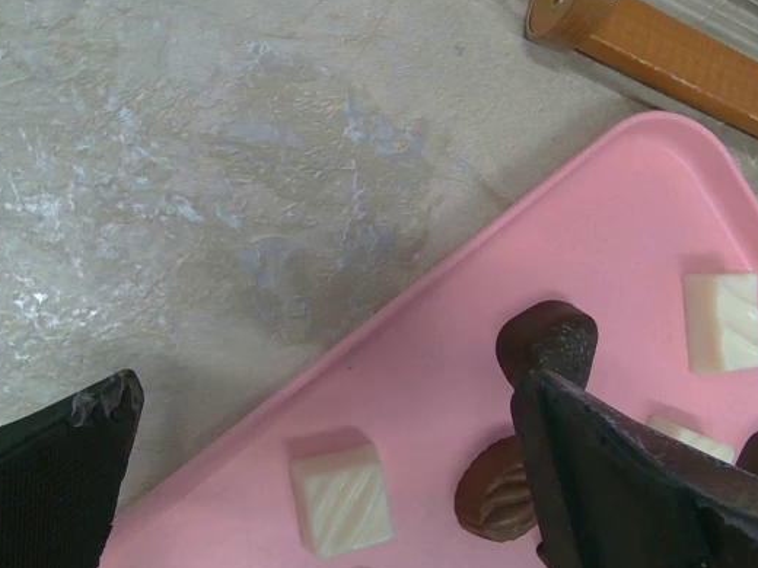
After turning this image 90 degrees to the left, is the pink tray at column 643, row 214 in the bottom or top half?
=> top
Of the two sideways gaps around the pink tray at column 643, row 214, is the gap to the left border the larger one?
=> yes
